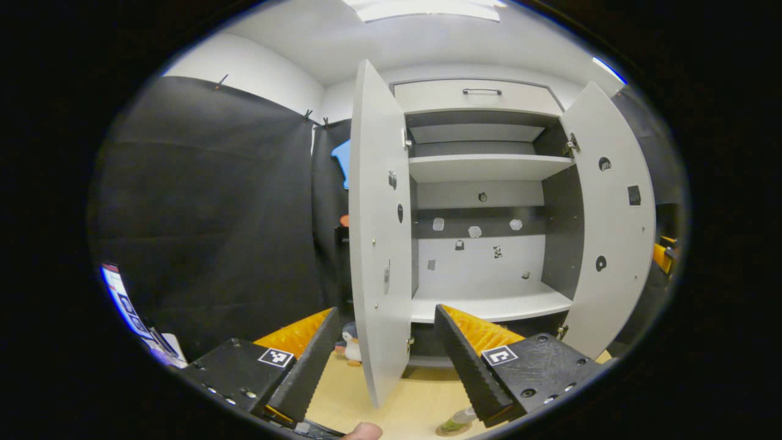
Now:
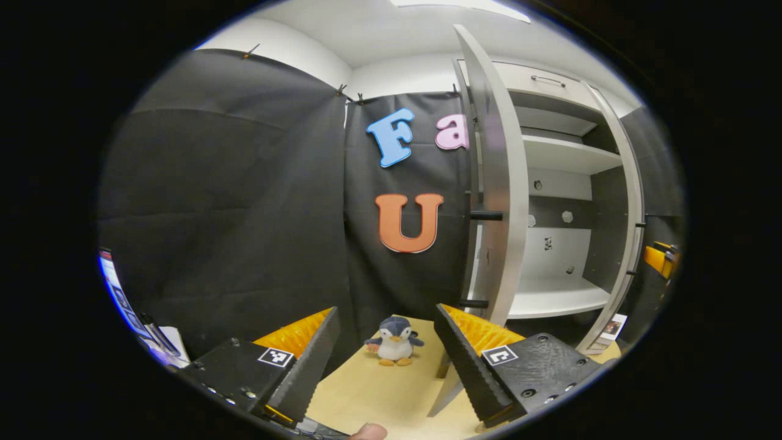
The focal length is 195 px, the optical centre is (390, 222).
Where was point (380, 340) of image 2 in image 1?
[345, 342]
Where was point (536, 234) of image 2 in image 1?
[484, 243]
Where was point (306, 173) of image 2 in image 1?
[277, 198]
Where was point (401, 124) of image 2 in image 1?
hidden
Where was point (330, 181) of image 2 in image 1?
[299, 203]
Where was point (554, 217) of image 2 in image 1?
[502, 226]
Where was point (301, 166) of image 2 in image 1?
[272, 192]
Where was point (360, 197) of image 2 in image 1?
[326, 218]
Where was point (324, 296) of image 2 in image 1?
[301, 307]
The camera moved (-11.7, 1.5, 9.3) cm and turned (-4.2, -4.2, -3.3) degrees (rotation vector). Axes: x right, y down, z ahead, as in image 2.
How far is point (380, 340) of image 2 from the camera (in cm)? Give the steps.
Same point in image 1: (345, 342)
Lens distortion: too large to triangulate
Estimated depth ≈ 53.4 cm
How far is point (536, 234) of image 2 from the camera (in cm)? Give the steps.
Same point in image 1: (484, 243)
Lens distortion: too large to triangulate
Estimated depth ≈ 51.2 cm
